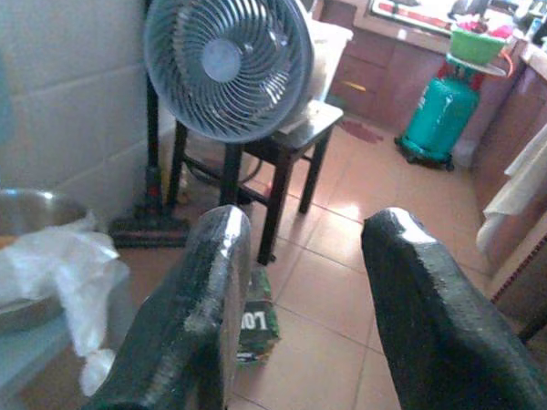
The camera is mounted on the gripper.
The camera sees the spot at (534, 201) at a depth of 1.129 m.
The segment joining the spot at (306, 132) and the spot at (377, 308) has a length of 0.904 m.
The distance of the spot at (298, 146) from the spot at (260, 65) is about 0.395 m.
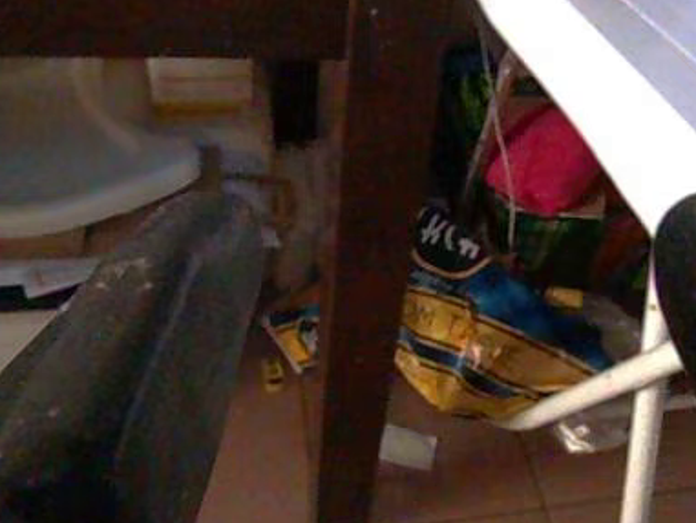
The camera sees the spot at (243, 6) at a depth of 0.418 m.
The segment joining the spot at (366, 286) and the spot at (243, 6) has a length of 0.240 m.
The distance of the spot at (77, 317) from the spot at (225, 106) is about 0.926 m.
